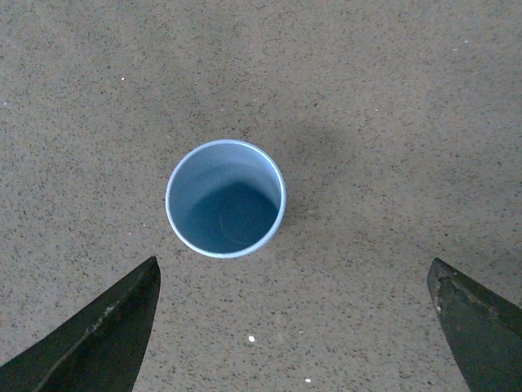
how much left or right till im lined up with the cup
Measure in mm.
Best guess: 34mm left.
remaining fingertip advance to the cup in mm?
I'd say 179mm.
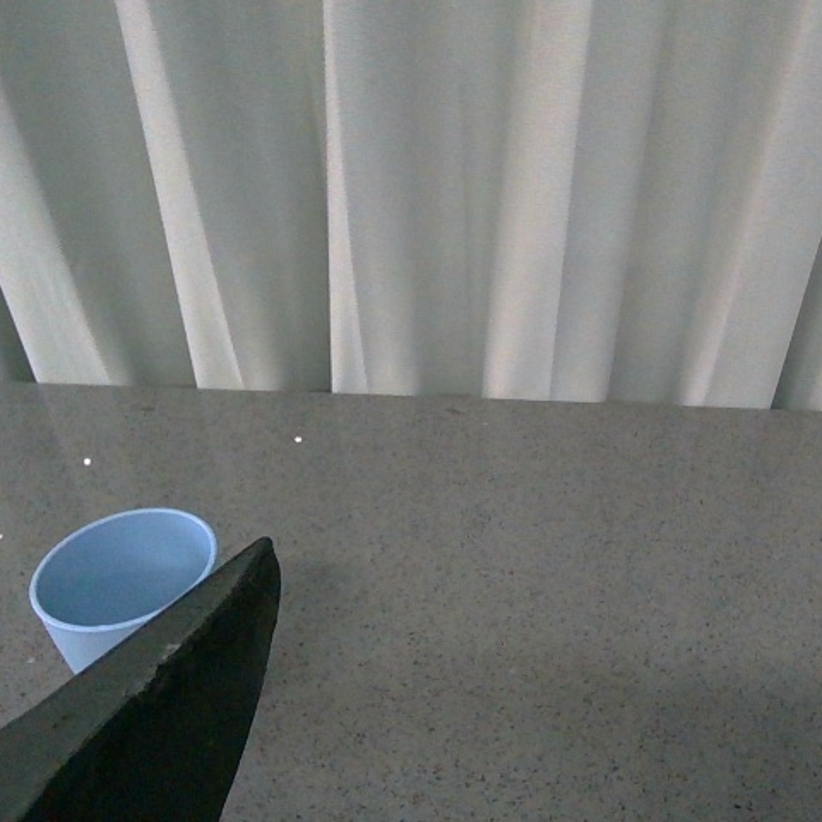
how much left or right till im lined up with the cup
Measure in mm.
Best guess: 210mm left.
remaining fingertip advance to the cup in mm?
I'd say 195mm.
